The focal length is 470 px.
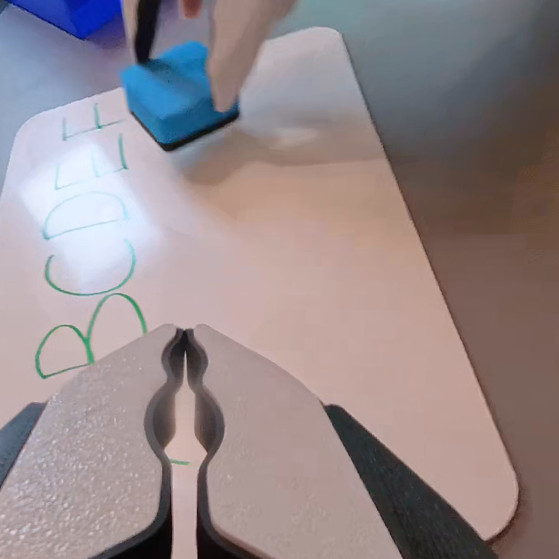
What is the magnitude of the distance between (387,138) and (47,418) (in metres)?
0.236

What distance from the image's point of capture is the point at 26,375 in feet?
0.681

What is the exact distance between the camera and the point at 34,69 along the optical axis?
40.0 cm

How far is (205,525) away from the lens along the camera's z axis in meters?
0.065

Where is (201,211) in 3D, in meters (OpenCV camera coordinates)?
(-0.046, -0.034, 0.262)

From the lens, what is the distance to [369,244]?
0.766ft

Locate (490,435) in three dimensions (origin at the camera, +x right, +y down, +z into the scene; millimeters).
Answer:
(69, 56, 173)

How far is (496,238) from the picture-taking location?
227 millimetres

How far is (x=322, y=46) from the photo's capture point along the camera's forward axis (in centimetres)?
34.1

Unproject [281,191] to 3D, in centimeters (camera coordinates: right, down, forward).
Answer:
(-0.4, -4.2, 26.3)

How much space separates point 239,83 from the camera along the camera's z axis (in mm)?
250

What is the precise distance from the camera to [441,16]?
1.107 ft

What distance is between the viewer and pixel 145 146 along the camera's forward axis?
307 mm
